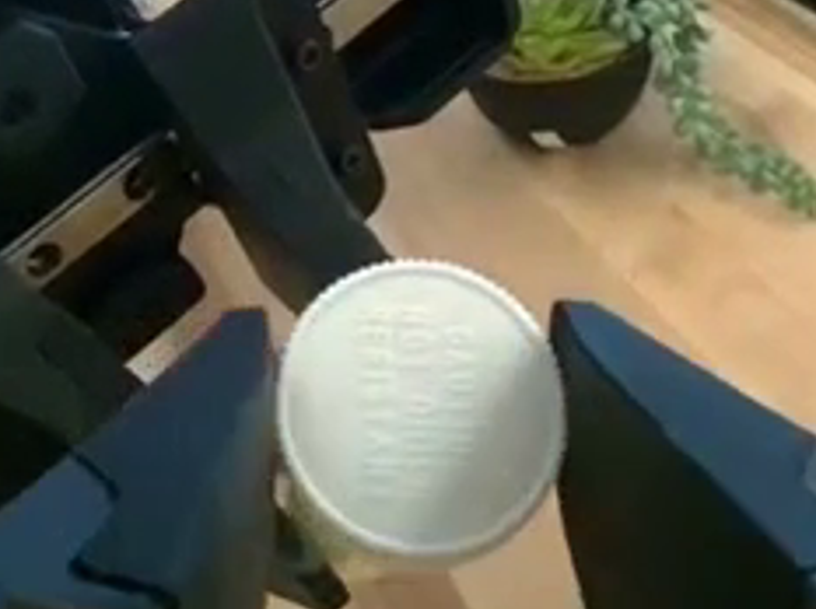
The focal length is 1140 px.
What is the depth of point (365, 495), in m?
0.094
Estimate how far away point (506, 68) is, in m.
0.537
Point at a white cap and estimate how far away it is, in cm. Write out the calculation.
Location: (418, 404)
Edge pixels: (420, 264), (420, 561)
Size in the image = 561 − 264 = 297 px
Real size ≈ 2.5 cm
Depth = focal length × real size / size in the image = 1140 × 2.5 / 297 = 9.6 cm
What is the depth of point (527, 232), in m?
0.544
